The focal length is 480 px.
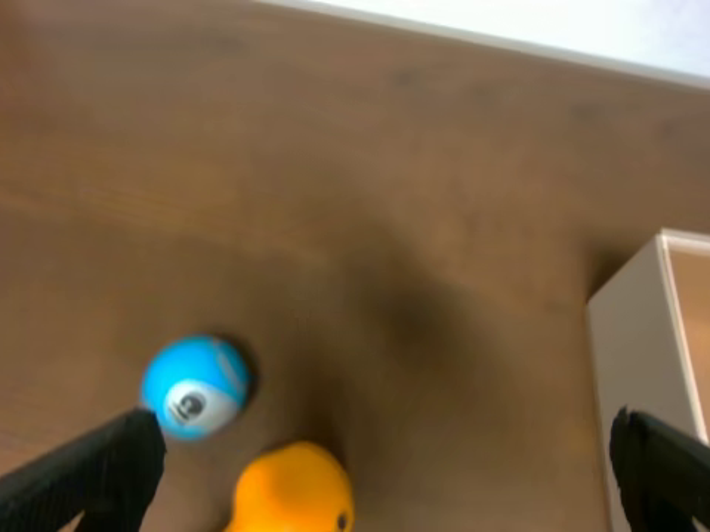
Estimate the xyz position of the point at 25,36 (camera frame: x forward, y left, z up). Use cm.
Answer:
(50.5, 33.5, 23.5)

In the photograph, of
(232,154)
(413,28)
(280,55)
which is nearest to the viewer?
(232,154)

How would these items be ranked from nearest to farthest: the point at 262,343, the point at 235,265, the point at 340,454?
the point at 340,454, the point at 262,343, the point at 235,265

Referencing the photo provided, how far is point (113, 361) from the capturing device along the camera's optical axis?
1.093 feet

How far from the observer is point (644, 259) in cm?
30.3

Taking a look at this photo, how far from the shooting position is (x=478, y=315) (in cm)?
36.6

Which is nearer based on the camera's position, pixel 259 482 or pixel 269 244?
pixel 259 482

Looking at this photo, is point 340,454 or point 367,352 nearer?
point 340,454

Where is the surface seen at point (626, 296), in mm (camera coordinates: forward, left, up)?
(318, -186, -21)

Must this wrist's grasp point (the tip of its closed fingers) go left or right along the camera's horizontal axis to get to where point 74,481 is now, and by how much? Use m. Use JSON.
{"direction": "left", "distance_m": 0.047}

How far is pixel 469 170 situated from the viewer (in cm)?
44.3

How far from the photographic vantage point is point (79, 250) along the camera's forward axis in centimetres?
37.6

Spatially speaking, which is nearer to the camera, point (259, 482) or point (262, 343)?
point (259, 482)

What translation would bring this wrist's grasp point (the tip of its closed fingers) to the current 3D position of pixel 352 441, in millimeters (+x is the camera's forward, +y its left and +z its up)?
(219, 6, -81)

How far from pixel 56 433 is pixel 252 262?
0.548 feet

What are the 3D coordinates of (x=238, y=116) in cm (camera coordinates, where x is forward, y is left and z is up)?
(46.3, 10.9, 14.3)

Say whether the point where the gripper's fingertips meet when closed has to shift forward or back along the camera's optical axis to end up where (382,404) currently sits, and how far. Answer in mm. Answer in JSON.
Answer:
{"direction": "forward", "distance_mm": 232}

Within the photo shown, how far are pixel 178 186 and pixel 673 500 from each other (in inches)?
16.09

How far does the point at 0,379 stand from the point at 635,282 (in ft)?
1.387

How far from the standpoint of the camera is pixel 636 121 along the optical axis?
1.618 feet

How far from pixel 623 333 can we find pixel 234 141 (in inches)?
14.05

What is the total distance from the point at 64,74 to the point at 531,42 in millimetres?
496

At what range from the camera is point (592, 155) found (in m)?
0.462

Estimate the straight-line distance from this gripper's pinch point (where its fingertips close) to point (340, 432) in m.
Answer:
0.234

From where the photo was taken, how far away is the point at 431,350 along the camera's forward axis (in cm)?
34.9

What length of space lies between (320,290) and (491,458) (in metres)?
0.170

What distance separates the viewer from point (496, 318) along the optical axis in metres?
0.365
